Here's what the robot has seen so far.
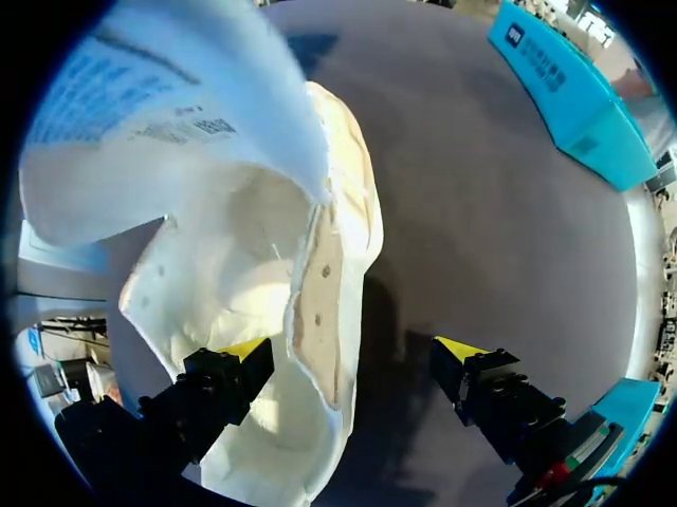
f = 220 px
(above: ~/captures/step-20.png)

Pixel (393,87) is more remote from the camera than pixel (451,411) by 5 centimeters.
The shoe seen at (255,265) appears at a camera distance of 16 centimeters.
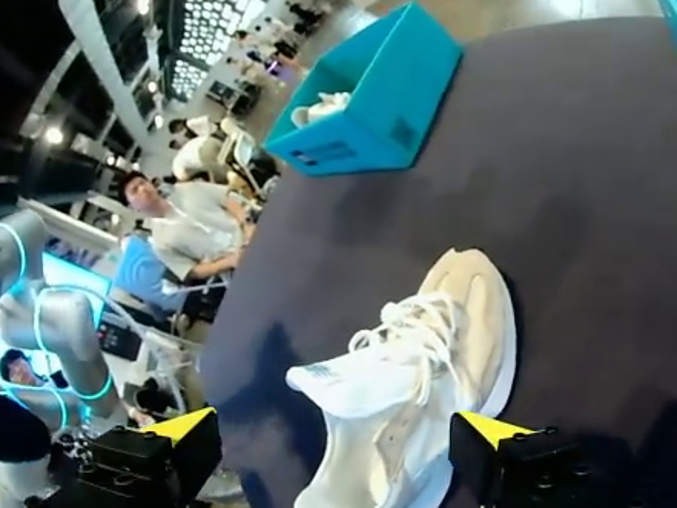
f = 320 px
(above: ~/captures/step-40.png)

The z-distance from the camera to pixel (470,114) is 42 centimeters.
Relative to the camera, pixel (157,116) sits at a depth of 633 centimeters.
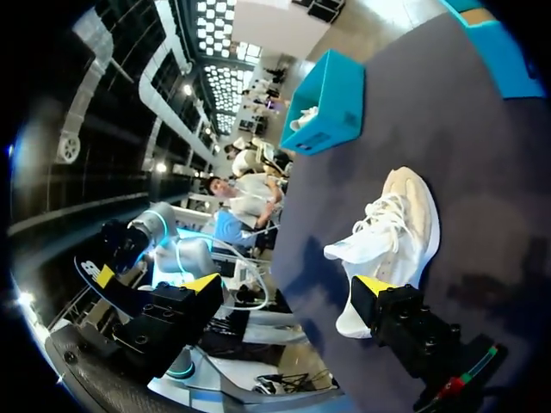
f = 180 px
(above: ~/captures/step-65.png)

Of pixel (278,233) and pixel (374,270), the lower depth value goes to pixel (374,270).
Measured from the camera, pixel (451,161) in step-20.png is 18 centimeters away.
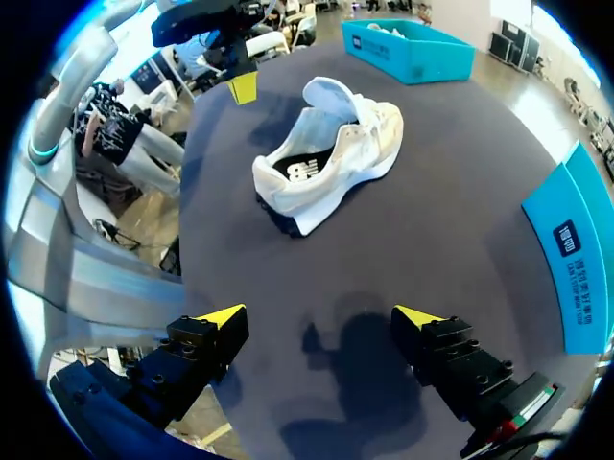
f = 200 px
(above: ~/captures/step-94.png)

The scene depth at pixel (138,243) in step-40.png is 274 centimeters.
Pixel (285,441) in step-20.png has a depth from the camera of 14 centimeters.
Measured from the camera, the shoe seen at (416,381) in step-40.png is 20 centimeters away.
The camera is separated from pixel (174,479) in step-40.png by 7 centimeters.
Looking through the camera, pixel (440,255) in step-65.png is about 20 centimeters away.
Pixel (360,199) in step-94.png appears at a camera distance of 30 centimeters.
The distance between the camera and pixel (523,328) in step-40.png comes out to 25 centimeters.
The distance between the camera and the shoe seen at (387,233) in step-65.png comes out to 21 centimeters.
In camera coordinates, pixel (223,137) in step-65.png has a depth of 728 centimeters.
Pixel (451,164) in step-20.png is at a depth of 18 centimeters.
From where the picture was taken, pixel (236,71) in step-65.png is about 546 centimeters away.
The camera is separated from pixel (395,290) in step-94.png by 25 centimeters.
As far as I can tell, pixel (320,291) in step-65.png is 50 centimeters from the camera.
